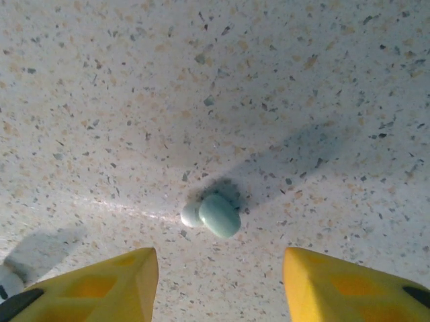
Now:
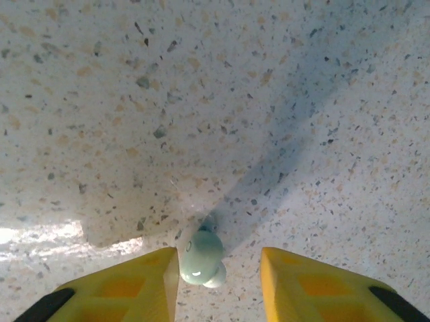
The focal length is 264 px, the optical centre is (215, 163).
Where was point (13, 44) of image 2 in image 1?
[120, 27]
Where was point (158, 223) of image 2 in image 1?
[199, 178]
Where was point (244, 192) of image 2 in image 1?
[279, 169]
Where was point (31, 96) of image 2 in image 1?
[125, 64]
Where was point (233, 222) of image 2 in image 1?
[266, 196]
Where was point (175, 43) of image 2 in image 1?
[228, 28]
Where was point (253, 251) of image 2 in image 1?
[283, 232]
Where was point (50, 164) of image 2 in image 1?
[130, 114]
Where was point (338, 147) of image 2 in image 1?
[393, 144]
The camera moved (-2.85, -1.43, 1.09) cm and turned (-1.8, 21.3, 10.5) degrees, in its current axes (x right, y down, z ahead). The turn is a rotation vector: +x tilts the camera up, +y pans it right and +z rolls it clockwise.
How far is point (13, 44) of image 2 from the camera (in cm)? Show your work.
Same point in image 1: (120, 27)
Lens distortion: small
With the camera's turn undone = (120, 27) rotated by (1.8, -21.3, -10.5) degrees = (-53, 13)
Disparity in x = -53 - 13 = -66 px
Pixels from centre = -53 - 215 = -268 px
Depth = (focal length * move right - pixels from centre * move ahead) / disparity = (264 * (-2.85) - (-268) * 1.09) / (-66) = (-752.4 - (-292.12)) / (-66) = -460.28 / (-66) = 7.0 cm
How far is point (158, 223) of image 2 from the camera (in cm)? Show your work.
Same point in image 1: (199, 178)
Lens distortion: small
With the camera's turn undone = (199, 178) rotated by (1.8, -21.3, -10.5) degrees = (97, 183)
Disparity in x = 97 - 158 = -61 px
Pixels from centre = 97 - 215 = -118 px
Depth = (focal length * move right - pixels from centre * move ahead) / disparity = (264 * (-2.85) - (-118) * 1.09) / (-61) = (-752.4 - (-128.62)) / (-61) = -623.78 / (-61) = 10.2 cm
